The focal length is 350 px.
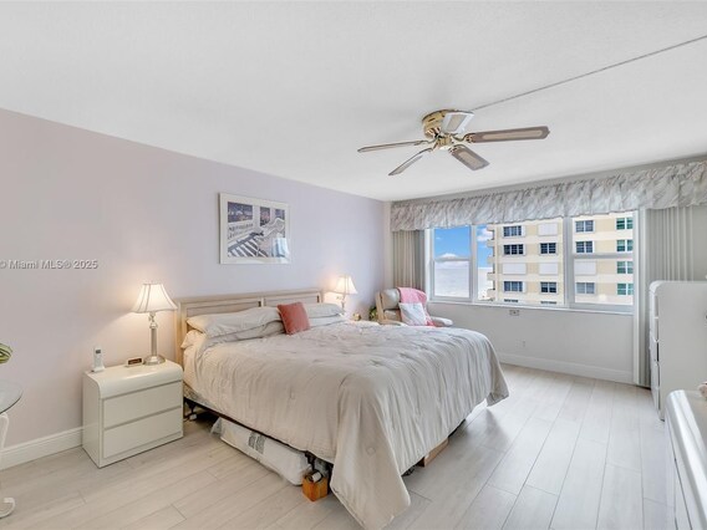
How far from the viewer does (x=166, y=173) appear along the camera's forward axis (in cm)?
316

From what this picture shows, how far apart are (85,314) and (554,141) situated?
4.20 m

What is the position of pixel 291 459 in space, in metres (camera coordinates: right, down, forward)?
(-0.40, 1.24, 2.18)

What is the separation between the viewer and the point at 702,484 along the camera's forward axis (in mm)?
883

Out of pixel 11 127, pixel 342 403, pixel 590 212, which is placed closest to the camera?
pixel 342 403

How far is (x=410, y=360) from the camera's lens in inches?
95.9

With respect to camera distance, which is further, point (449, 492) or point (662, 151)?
point (662, 151)

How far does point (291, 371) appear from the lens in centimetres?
230

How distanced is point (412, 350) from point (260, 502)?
1403 mm

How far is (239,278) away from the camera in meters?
3.78

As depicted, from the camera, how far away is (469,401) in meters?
2.83

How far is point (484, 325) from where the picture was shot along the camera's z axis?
508cm

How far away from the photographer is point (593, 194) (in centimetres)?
419

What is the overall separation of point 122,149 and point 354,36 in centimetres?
233

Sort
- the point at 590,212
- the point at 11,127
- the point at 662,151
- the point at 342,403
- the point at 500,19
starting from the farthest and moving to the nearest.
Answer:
1. the point at 590,212
2. the point at 662,151
3. the point at 11,127
4. the point at 342,403
5. the point at 500,19

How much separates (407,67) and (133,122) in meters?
2.06

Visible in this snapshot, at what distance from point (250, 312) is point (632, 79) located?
3337 millimetres

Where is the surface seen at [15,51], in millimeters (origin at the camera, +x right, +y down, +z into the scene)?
(-1726, -1089, 1675)

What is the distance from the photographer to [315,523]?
1.85 meters

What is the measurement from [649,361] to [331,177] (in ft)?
13.4

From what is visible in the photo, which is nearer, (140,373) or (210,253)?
(140,373)

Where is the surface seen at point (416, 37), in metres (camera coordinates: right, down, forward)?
(0.30, -1.09, 1.67)
